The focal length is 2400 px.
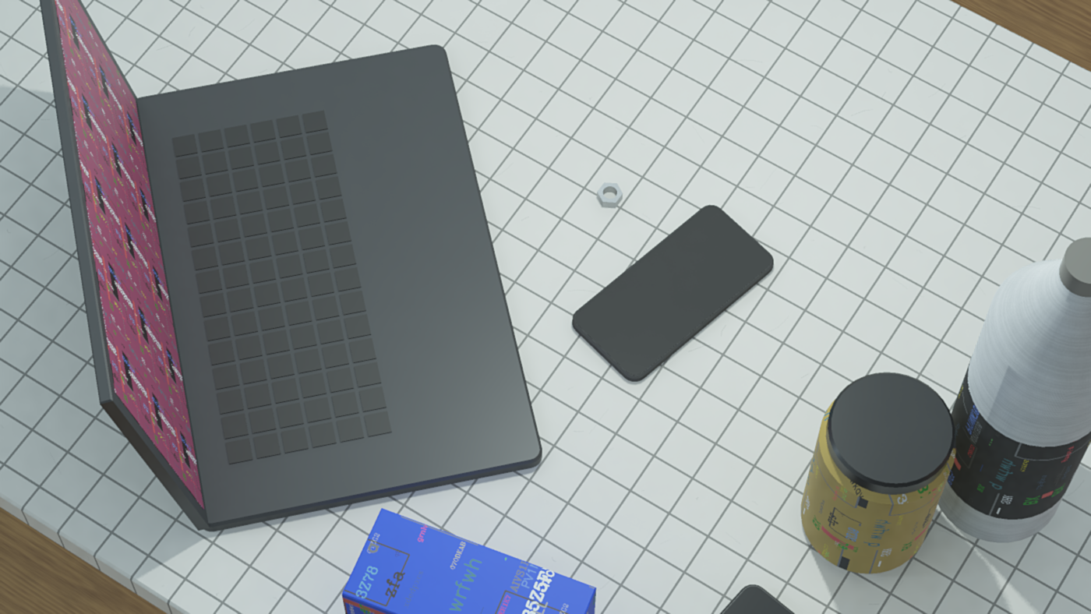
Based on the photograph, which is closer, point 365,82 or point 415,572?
point 415,572

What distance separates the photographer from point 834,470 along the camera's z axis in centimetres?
149.3

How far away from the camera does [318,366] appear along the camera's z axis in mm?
1649

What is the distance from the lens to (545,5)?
5.924 feet

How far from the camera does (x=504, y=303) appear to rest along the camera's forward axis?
167.4 centimetres

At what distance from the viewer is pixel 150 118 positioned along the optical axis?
5.719 feet

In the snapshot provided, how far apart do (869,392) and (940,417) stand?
4.7 cm

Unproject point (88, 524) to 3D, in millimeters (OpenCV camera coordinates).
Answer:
(-306, 145, 1608)

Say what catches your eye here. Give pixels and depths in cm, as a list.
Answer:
- jar (877, 472): 147.3 cm
- laptop (289, 280): 168.0 cm

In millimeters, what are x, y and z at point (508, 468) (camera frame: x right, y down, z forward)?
(-25, 109, 1619)

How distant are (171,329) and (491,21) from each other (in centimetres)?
35.0

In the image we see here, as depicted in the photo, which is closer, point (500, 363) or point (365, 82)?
point (500, 363)

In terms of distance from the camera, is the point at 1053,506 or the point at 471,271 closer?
the point at 1053,506

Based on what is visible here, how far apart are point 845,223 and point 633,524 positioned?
28.0 centimetres

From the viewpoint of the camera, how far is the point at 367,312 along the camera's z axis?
5.479ft

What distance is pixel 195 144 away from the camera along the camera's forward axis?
1732mm

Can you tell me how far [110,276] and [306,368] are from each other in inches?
7.87

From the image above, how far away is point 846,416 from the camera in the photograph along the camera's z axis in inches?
58.67
